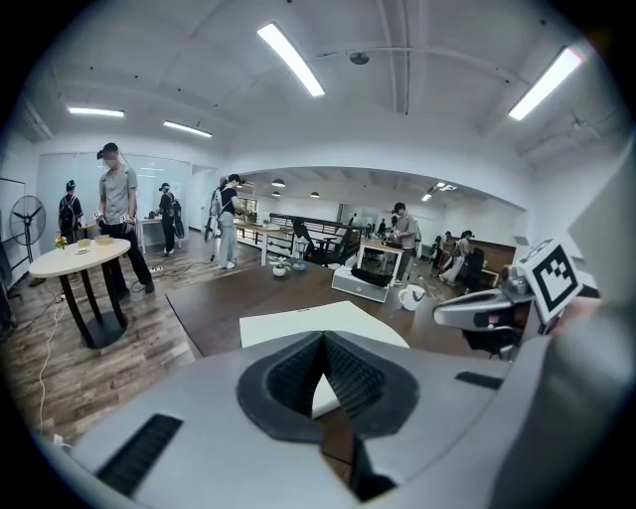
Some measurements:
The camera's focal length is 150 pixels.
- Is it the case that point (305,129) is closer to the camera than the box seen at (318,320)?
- No
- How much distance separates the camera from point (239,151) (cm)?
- 370.5 centimetres
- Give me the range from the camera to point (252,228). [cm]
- 245.6 centimetres
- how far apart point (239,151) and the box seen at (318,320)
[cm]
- 532.1 centimetres
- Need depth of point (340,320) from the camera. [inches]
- 15.1 inches
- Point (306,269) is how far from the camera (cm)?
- 88.1 centimetres
